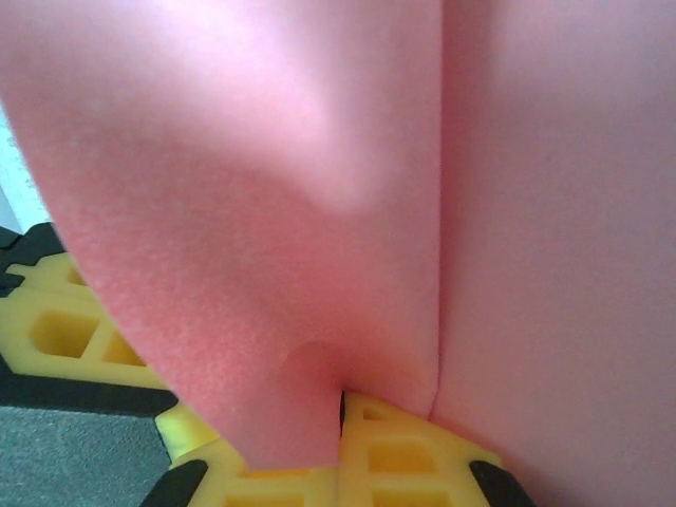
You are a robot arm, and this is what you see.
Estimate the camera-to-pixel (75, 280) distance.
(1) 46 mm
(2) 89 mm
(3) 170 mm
(2)

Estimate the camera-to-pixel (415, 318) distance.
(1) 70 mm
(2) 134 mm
(1)

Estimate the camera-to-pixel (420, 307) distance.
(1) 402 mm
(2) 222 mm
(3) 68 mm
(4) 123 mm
(3)

